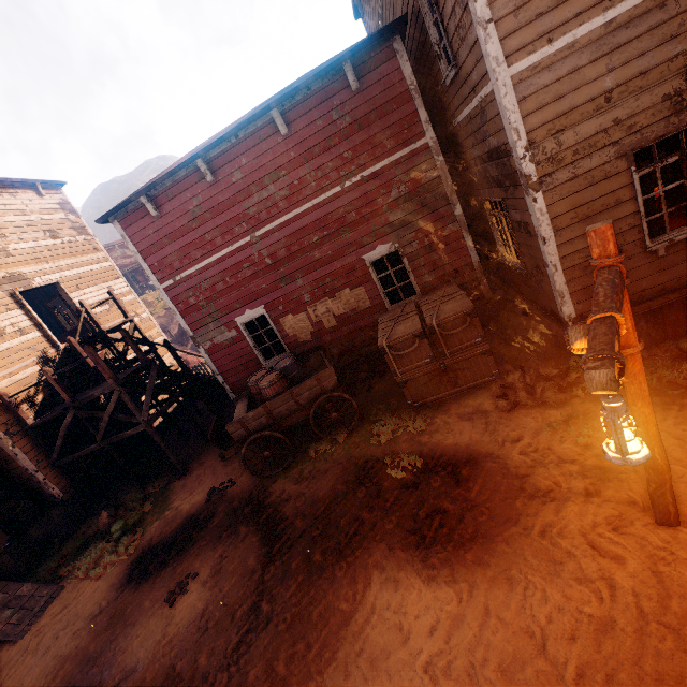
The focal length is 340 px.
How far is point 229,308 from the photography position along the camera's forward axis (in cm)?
961

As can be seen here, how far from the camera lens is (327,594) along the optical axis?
15.8 feet

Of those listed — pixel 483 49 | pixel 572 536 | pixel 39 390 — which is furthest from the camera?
pixel 39 390

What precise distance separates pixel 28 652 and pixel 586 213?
41.6 ft

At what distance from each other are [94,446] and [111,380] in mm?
2447

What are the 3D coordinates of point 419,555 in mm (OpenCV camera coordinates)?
(1037, 2905, 4707)

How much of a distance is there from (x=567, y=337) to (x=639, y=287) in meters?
4.65

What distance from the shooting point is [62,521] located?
406 inches

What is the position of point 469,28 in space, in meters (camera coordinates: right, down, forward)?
(1.80, -4.51, 4.91)

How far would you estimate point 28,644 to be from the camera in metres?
6.85

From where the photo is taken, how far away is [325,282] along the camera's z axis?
29.6ft

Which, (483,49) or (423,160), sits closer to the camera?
(483,49)

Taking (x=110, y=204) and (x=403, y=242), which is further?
(x=110, y=204)

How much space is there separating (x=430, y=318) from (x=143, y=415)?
27.1 ft

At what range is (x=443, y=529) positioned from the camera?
487cm

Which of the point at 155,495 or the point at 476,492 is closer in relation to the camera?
the point at 476,492

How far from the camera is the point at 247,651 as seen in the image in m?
4.65

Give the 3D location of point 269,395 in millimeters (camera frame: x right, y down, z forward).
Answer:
(-1683, 1192, 7863)

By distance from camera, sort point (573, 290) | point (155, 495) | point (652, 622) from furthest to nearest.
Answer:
point (155, 495) > point (573, 290) > point (652, 622)

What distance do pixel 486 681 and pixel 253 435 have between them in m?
5.71

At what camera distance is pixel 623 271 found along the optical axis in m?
2.70

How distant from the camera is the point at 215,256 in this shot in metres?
9.07

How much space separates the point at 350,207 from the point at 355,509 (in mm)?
6571
